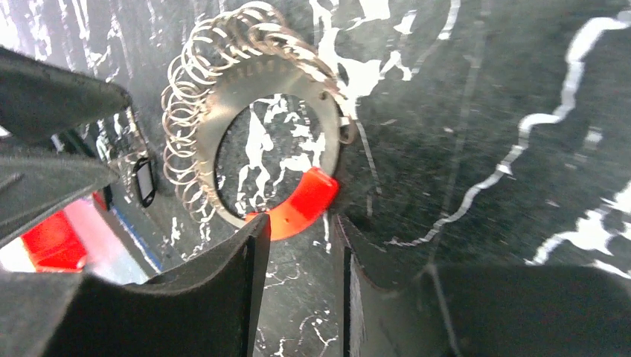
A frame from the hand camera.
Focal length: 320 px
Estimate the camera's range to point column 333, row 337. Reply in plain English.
Seen from the camera, point column 333, row 337 lies at a depth of 19.2cm.
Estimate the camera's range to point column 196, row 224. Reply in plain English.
Seen from the camera, point column 196, row 224 lies at a depth of 25.7cm.
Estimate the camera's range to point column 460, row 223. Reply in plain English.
Seen from the camera, point column 460, row 223 lies at a depth of 11.5cm.
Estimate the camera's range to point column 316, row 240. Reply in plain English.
Seen from the camera, point column 316, row 240 lies at a depth of 16.9cm.
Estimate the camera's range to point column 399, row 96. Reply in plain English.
Seen from the camera, point column 399, row 96 lies at a depth of 11.2cm.
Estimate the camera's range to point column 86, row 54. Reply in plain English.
Seen from the camera, point column 86, row 54 lies at a depth of 27.4cm.
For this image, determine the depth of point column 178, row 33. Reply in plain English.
From the lens, point column 178, row 33 is about 18.0cm away.
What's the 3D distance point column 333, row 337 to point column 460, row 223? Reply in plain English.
Taking depth into account, point column 333, row 337 and point column 460, row 223 are 11.8cm apart.
